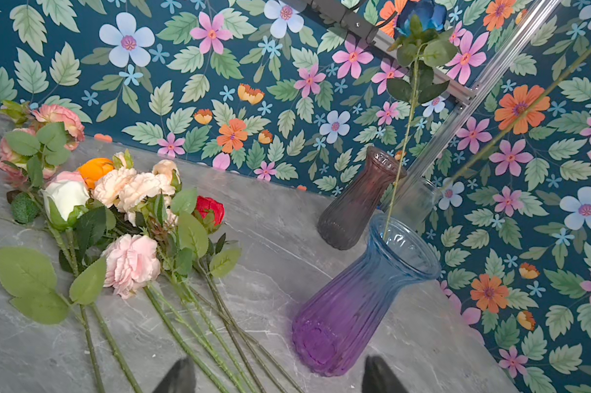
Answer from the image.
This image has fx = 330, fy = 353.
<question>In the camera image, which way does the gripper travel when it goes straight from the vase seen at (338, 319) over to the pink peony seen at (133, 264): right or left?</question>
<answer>left</answer>
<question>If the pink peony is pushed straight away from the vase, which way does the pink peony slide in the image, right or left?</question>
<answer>left</answer>
